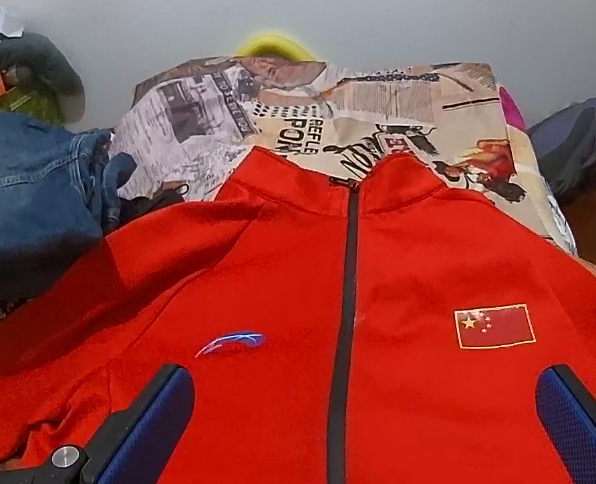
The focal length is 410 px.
Question: Give the depth of point (500, 239) relative to the camera. Answer in centimeters.
Answer: 32.2 cm

Question: Depth order question: does point (504, 61) come after point (588, 274) going away from the camera? Reply YES or NO.
Answer: YES

Question: From this vantage point, how far off is point (38, 406) in centimeters?
Answer: 30.8 cm

Question: How far apart, point to point, are point (588, 274) and point (387, 416) in centimeters?
Answer: 24.6 cm

